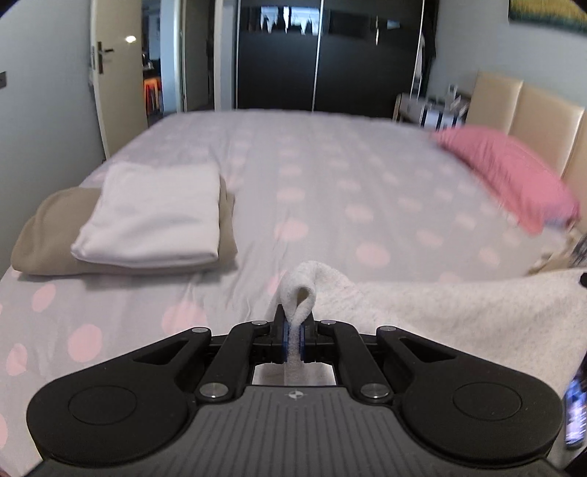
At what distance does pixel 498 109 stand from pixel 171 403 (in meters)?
1.701

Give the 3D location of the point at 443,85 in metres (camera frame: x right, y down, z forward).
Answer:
(1.140, -1.249, 1.661)

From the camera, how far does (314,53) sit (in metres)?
1.736

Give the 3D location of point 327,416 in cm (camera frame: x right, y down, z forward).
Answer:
(0.6, 3.6, 5.0)

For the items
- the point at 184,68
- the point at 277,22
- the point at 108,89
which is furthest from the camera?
the point at 184,68

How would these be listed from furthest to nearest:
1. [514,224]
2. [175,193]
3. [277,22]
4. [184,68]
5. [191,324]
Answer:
[184,68] → [277,22] → [514,224] → [175,193] → [191,324]

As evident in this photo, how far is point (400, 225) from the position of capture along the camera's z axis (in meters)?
0.599

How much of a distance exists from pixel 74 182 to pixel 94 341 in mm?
1474

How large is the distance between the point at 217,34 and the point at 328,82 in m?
0.948

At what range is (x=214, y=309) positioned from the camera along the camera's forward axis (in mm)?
386

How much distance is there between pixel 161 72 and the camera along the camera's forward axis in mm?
2234

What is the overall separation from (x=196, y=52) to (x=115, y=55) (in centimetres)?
142.5

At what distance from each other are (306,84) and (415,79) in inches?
36.36

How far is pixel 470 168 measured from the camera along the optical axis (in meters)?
0.968

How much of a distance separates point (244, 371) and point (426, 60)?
8.356 feet

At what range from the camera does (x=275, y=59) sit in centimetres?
175.5

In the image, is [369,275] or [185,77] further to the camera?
[185,77]

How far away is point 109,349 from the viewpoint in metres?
0.307

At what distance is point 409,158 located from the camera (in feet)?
3.102

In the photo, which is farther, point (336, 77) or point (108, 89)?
point (336, 77)

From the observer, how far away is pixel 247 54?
171.4 centimetres

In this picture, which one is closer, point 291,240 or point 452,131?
point 291,240

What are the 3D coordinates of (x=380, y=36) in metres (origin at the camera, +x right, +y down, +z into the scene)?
(0.653, -1.649, 1.631)
